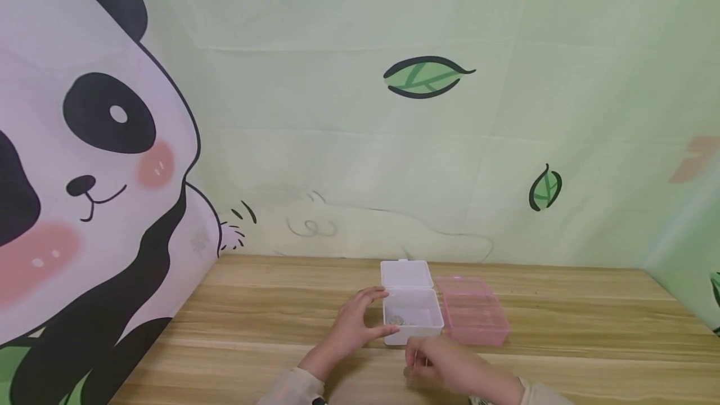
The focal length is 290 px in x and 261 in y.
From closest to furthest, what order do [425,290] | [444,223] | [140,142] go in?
[140,142], [425,290], [444,223]

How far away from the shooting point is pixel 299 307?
586mm

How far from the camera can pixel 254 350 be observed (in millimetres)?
499

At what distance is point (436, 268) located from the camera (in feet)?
2.24

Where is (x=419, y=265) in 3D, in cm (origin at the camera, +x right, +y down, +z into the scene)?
(11.3, 14.4, 60.3)

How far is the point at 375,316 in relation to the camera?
55.3cm

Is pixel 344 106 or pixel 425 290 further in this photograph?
pixel 425 290

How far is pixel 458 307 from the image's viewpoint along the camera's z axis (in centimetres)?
57.3

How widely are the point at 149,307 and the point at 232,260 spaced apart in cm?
21.8

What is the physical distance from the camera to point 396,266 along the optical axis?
23.50 inches

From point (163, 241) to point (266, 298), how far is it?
229 mm

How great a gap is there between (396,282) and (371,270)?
12.7cm

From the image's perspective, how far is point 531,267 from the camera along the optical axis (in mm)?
671

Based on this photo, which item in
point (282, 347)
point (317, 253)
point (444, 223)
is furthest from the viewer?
point (317, 253)

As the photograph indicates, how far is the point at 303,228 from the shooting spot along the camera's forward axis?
65.6cm

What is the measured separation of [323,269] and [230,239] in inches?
9.28

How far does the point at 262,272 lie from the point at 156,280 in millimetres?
216

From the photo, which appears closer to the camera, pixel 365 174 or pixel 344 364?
pixel 344 364

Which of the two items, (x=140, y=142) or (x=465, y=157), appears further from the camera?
(x=465, y=157)

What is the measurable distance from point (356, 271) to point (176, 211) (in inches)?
15.40

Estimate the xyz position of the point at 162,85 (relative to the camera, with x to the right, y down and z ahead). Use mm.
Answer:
(-318, -205, 460)

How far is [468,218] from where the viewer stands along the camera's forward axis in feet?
2.05

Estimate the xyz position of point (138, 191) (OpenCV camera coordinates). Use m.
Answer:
(-0.342, -0.019, 0.441)
